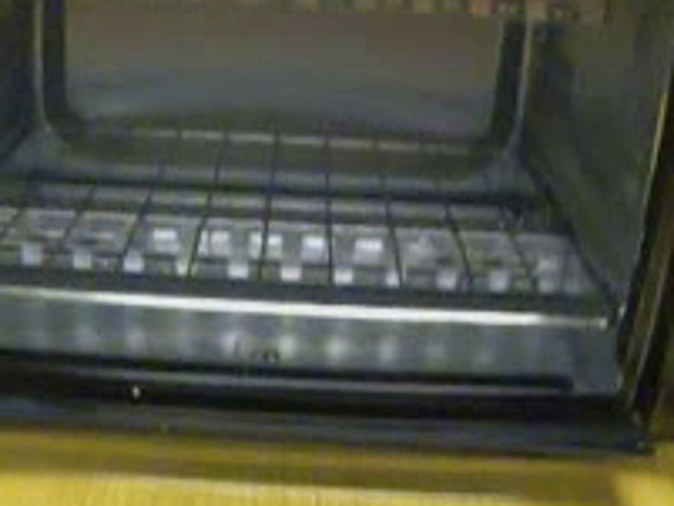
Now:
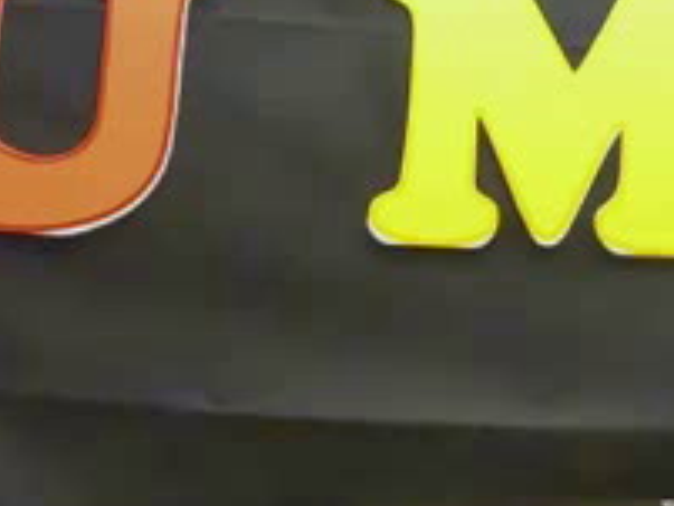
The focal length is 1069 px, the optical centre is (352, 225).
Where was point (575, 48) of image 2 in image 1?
out of view
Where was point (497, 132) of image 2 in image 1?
out of view
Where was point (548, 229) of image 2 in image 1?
out of view
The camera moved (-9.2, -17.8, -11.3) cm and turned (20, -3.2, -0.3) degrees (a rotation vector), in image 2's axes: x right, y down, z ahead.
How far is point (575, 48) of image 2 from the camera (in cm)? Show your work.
Match in image 1: out of view, so can't triangulate
Depth ≈ 87.6 cm
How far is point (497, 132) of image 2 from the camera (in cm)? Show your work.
Match in image 1: out of view, so can't triangulate
Depth ≈ 85.3 cm
